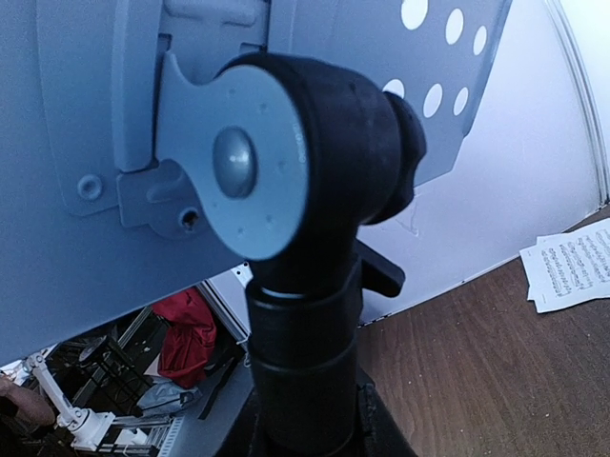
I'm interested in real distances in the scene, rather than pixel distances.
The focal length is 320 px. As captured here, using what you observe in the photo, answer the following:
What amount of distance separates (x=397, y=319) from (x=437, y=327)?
0.332ft

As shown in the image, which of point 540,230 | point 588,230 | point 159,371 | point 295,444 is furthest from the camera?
point 159,371

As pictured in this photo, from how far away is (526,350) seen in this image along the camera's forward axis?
1.359 feet

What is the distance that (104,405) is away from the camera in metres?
2.179

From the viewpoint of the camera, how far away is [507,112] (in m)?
0.554

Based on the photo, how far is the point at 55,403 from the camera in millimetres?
631

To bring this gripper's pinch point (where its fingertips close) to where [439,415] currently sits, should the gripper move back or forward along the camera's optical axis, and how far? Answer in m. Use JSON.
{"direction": "forward", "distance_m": 0.317}

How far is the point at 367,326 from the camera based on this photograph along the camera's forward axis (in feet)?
2.308

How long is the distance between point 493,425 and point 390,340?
296 mm

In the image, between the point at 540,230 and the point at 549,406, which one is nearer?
the point at 549,406

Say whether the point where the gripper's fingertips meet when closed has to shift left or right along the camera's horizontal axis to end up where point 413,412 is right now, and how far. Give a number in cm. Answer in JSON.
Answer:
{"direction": "right", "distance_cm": 16.4}

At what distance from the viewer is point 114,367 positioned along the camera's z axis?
256.2cm

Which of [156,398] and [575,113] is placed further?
[156,398]

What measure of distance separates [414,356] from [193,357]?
51.8 centimetres

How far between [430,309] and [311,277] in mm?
661

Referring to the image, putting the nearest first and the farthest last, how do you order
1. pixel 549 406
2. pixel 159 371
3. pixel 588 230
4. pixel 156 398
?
pixel 549 406 → pixel 588 230 → pixel 156 398 → pixel 159 371

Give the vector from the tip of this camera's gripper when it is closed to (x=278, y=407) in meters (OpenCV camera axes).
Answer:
(-0.008, -0.018, -0.034)

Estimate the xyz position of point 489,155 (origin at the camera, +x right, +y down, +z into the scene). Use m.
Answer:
(0.373, -0.147, 0.591)

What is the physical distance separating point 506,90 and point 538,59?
0.118 metres

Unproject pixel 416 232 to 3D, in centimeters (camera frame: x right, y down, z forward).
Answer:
(22.9, 1.4, 66.7)

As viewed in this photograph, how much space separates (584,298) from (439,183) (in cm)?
36.8

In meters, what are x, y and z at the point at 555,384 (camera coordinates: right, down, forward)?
(0.353, 0.227, 0.333)

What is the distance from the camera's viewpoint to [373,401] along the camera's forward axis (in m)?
0.077

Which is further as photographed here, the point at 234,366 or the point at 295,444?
the point at 234,366

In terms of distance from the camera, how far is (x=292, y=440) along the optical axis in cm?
6.1

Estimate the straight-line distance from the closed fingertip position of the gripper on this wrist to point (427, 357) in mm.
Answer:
521

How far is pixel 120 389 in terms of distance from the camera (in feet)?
7.632
